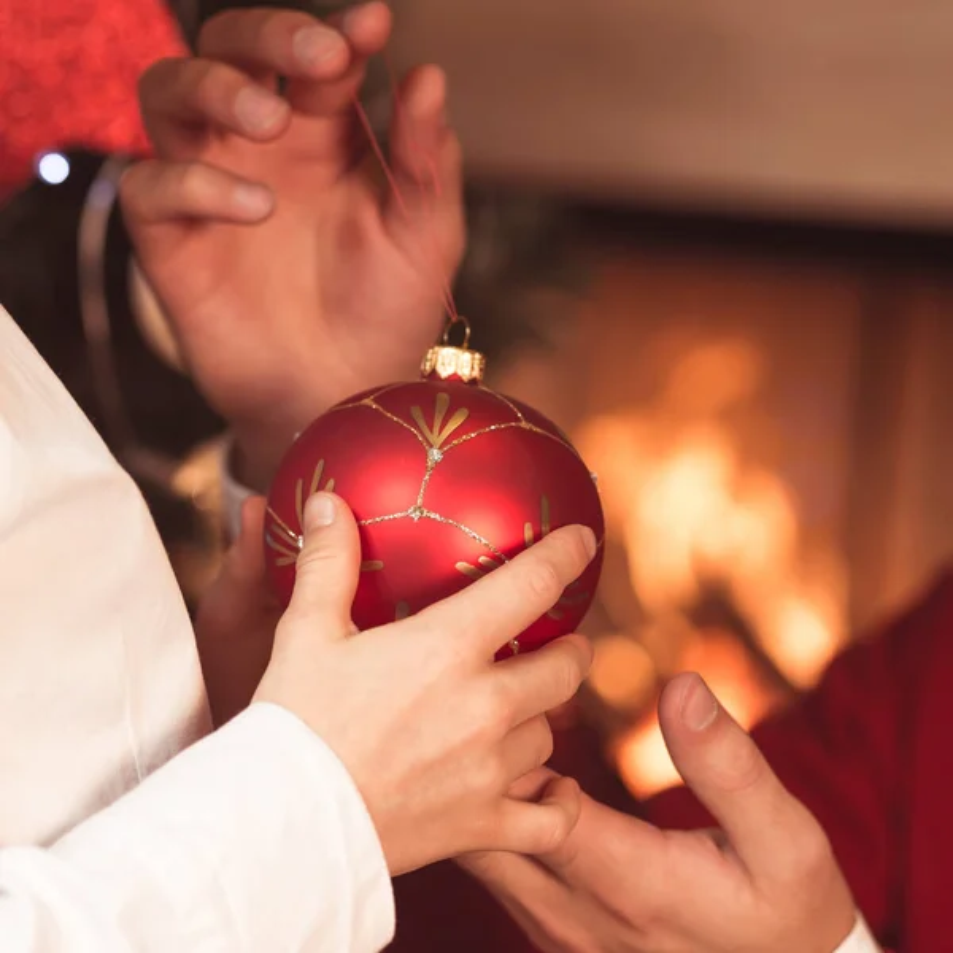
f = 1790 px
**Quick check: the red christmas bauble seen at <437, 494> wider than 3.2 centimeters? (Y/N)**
Y.

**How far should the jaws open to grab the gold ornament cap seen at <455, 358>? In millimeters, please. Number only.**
15

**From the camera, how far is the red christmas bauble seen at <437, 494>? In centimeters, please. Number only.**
40.9

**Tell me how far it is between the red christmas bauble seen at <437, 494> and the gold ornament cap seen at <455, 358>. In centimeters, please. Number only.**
5.2

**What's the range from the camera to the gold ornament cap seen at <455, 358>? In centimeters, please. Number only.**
44.9

